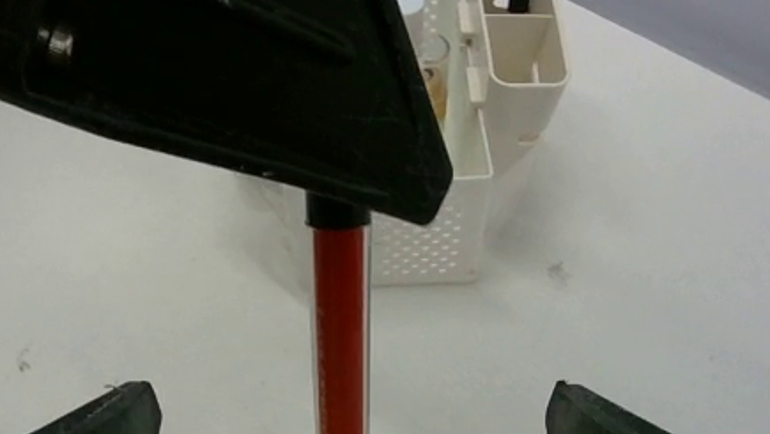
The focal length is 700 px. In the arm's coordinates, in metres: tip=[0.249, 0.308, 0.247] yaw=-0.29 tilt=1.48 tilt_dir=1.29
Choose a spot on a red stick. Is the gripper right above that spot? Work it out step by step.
Red stick: pixel (344, 348)
Spot straight below the gripper: (349, 415)
Error right in the image ≈ -0.001 m
Error up in the image ≈ 0.009 m
Image right, in the arm's axes = (cos(yaw), sin(yaw)) = (cos(-0.29), sin(-0.29)) = (0.958, -0.286)
Image up, in the arm's axes = (-sin(yaw), cos(yaw)) = (0.286, 0.958)
Move = error right · image right + error up · image up = -0.001 · (0.958, -0.286) + 0.009 · (0.286, 0.958) = (0.002, 0.009) m
Target = tip + move = (0.249, 0.308) + (0.002, 0.009) = (0.251, 0.317) m
Distance to move = √(0.002² + 0.009²) = 0.009 m
Lined up (within 0.02 m)? 0.009 < 0.02, so yes
